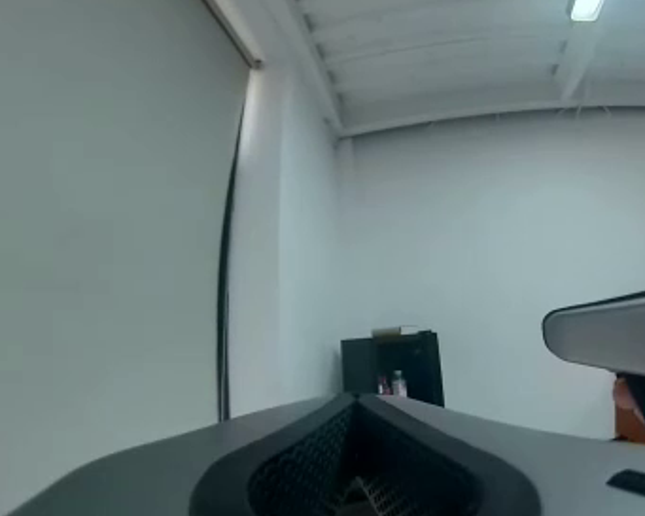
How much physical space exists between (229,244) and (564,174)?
2414mm

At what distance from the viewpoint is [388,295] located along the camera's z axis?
1.979 meters

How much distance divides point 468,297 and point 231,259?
1539 mm

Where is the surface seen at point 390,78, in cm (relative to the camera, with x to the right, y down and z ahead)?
(50.0, -139.4, 193.6)

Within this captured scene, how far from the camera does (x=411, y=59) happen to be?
1747 mm

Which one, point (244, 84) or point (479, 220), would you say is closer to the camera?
point (244, 84)

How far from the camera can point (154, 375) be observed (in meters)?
0.795

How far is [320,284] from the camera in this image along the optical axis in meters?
1.560

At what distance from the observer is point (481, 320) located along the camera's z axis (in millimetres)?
1747

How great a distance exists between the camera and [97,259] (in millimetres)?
677

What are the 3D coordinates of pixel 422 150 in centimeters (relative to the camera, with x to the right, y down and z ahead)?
(80.8, -88.8, 214.9)

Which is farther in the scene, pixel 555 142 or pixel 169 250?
pixel 555 142

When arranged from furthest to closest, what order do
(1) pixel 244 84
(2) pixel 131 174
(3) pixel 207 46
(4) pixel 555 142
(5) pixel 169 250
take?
(4) pixel 555 142 → (1) pixel 244 84 → (3) pixel 207 46 → (5) pixel 169 250 → (2) pixel 131 174

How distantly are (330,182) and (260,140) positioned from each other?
0.738 metres

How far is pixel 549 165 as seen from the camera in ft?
5.843

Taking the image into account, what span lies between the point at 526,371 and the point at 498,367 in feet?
0.672

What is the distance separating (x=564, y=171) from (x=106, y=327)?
2.826 m

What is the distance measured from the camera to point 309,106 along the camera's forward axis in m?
1.733

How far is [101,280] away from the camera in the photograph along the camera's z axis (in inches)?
26.86

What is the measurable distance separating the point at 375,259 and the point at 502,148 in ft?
4.555

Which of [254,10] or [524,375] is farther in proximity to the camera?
[524,375]

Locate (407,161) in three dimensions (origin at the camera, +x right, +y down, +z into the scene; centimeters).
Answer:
(67.9, -78.5, 216.6)

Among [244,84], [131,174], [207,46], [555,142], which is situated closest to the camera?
[131,174]
